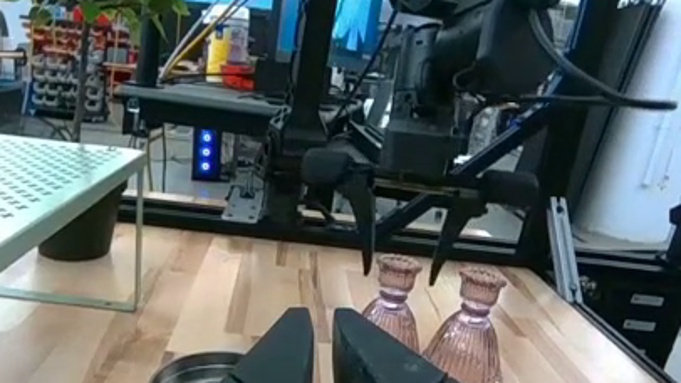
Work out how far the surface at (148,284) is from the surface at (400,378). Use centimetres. 44.5
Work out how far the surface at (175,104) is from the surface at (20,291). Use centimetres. 40.6
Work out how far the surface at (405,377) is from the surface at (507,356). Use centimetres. 43.5
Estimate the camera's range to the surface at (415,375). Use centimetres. 7.5
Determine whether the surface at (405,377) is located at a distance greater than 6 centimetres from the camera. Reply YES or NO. YES.
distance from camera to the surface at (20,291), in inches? 16.6
